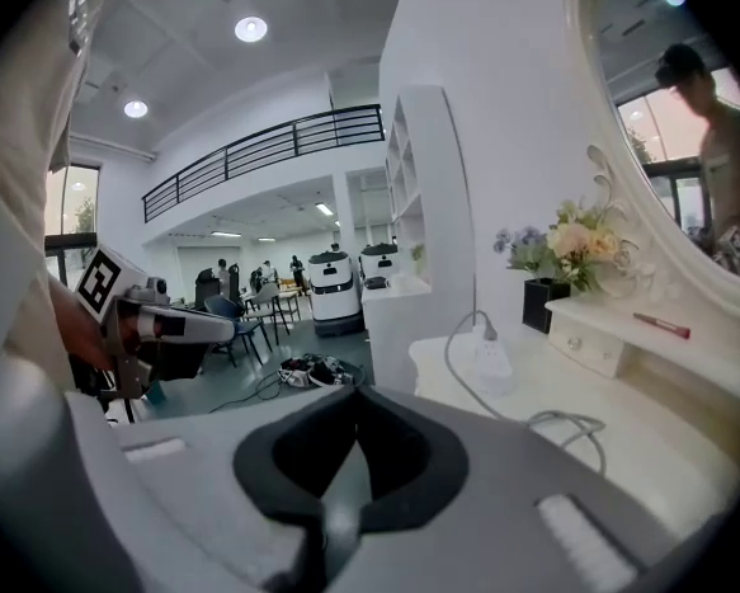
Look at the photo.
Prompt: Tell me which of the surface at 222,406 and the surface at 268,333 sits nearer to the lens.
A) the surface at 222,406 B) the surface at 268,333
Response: A

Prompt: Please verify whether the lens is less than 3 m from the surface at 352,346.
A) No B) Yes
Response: B

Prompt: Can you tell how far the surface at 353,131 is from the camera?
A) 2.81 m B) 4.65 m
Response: A

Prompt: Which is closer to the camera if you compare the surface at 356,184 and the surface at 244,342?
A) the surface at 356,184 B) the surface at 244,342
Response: B

